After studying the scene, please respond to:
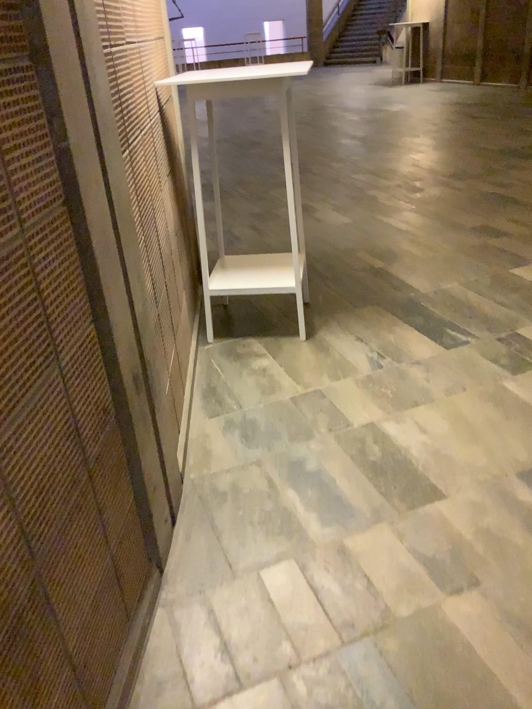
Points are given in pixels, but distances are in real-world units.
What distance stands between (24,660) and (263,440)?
130 centimetres

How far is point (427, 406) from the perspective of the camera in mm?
2299

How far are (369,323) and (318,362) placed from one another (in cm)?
46

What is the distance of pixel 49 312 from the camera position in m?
1.06

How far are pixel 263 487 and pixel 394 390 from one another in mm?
751

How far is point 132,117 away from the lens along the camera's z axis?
181cm

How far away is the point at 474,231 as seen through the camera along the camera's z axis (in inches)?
157

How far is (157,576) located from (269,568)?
31 centimetres

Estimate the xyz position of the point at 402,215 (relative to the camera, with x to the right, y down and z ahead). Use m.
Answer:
(1.03, -1.05, 4.42)

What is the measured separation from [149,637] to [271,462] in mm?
749

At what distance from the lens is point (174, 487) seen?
6.50 ft

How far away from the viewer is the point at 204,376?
2640 millimetres

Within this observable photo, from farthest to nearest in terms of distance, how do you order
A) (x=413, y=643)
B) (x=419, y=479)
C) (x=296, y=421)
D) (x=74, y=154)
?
(x=296, y=421)
(x=419, y=479)
(x=413, y=643)
(x=74, y=154)

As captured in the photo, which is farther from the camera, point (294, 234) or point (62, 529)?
point (294, 234)

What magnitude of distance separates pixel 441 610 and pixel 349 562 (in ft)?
0.88

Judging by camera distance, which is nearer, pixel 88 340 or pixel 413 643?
pixel 88 340

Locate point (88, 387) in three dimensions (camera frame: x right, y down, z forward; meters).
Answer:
(-0.37, 0.07, 1.24)

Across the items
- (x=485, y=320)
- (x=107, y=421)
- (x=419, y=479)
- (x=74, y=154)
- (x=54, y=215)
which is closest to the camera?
(x=54, y=215)

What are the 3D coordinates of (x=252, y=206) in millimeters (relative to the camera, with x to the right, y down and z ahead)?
(-112, -1204, 4793)

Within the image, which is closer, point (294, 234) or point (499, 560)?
point (499, 560)

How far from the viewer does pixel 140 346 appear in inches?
62.9

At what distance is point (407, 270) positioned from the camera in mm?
3532

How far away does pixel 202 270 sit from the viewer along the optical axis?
2767 millimetres
